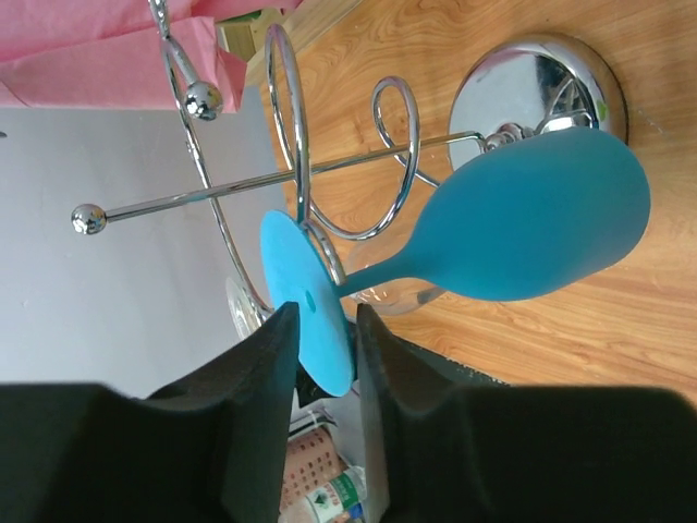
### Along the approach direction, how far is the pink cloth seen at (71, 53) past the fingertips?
About 283 millimetres.

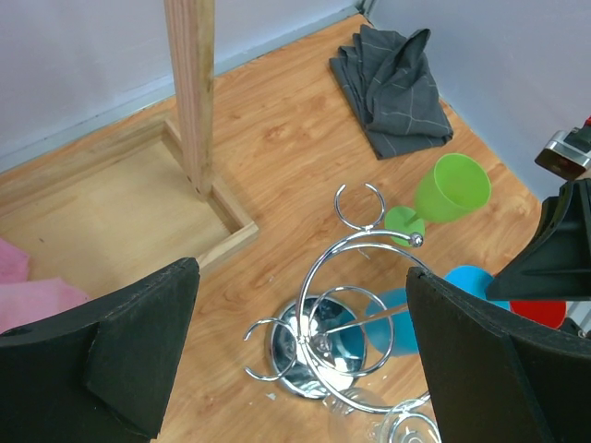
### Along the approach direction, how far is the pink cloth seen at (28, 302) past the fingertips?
About 51 millimetres.

